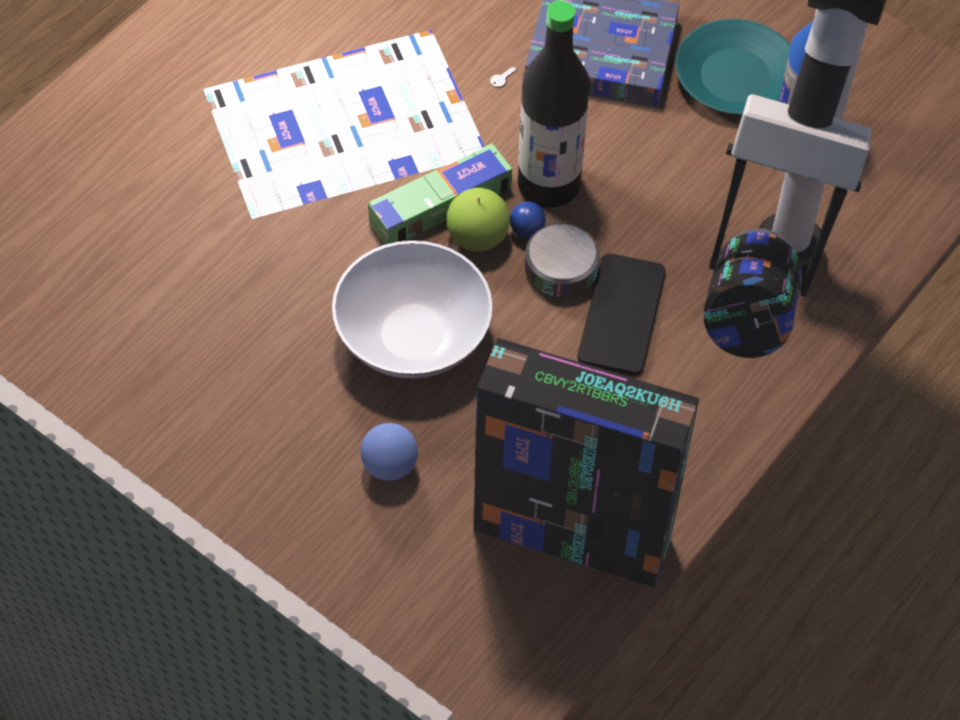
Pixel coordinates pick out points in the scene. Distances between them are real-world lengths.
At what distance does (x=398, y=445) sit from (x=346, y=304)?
210 mm

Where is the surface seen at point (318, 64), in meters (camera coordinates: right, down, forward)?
(-0.201, -0.369, 2.532)

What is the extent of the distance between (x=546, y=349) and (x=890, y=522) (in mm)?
958

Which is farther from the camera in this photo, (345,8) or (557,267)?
(345,8)

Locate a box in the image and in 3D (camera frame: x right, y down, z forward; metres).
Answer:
(579, 460), at (0.097, 0.098, 1.984)

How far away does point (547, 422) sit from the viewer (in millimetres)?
1946

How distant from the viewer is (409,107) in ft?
8.191

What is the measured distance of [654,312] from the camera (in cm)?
232.9

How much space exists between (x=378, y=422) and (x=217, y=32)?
0.610 meters

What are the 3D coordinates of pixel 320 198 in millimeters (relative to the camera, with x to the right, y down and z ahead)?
(-190, -192, 2419)

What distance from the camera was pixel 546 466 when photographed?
2.016 m

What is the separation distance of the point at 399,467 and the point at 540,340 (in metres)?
0.251

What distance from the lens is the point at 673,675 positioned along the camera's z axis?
9.570 feet

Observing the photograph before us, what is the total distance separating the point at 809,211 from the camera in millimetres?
2279

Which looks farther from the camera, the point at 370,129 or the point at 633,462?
the point at 370,129

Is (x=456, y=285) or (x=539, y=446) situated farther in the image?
(x=456, y=285)

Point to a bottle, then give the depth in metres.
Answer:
[553,115], 2.273 metres

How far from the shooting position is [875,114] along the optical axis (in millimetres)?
2502

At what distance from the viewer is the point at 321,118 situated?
8.154ft
